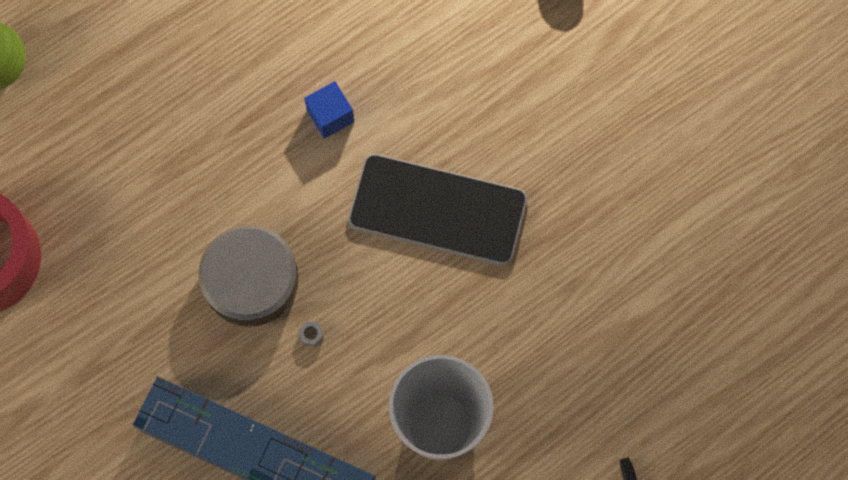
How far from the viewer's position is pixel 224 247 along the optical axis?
4.450 ft

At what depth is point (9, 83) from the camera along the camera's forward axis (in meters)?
1.408

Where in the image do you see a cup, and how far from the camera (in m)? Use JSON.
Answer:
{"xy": [441, 407], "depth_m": 1.349}

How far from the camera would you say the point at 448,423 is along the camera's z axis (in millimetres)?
1346

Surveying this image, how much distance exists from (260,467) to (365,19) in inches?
16.96

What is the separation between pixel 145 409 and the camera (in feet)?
4.316

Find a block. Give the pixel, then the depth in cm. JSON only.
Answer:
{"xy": [329, 109], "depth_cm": 139.4}

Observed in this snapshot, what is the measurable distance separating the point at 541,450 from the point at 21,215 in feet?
1.616

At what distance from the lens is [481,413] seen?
1.288 metres

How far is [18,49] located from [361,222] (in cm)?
34.5

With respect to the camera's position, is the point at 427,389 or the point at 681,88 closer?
the point at 427,389

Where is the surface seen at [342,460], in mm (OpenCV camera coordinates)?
(-68, 184, 1305)

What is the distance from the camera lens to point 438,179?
4.599 feet

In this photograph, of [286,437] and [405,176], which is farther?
[405,176]

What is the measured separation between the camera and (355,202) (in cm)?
139.6

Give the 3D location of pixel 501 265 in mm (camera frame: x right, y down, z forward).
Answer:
(69, 23, 1384)

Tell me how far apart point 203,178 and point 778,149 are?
0.522 metres

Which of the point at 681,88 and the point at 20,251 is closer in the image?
the point at 20,251

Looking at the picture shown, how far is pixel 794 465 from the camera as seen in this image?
4.396 feet
